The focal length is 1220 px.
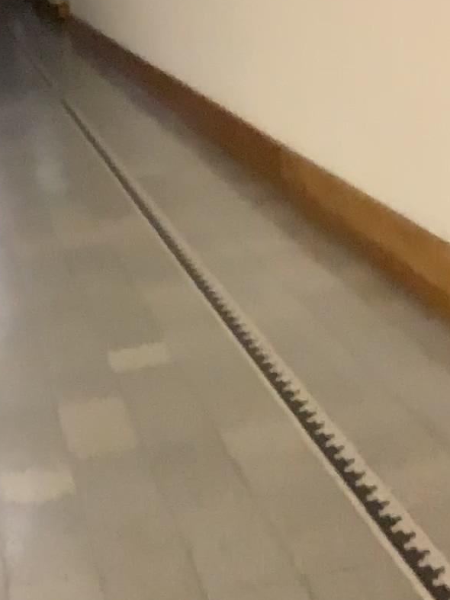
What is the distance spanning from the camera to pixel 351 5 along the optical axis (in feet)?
14.5

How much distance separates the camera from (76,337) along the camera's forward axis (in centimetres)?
409

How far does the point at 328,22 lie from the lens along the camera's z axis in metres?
4.70

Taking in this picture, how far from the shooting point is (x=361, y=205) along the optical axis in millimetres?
4634

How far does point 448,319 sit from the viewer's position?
3911 mm

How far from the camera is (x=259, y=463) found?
302cm

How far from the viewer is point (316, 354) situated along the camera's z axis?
3721 mm

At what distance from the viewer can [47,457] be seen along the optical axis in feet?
10.5
